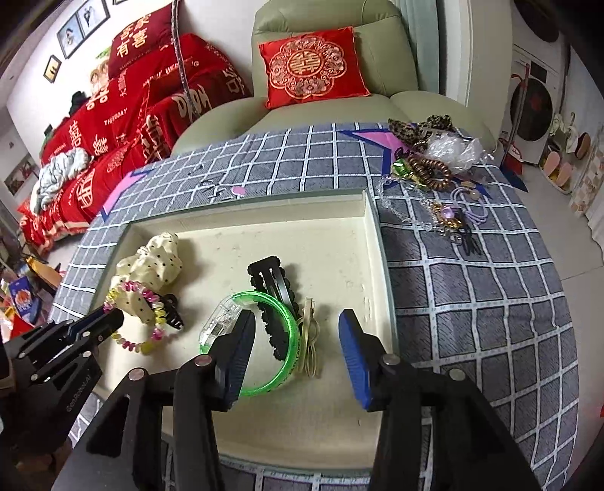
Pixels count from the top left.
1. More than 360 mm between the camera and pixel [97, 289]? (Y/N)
N
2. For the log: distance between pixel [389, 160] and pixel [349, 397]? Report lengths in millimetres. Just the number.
276
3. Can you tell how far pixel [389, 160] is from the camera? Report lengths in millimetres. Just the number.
270
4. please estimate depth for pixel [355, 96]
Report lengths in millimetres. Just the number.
687
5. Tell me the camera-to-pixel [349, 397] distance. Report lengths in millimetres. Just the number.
133
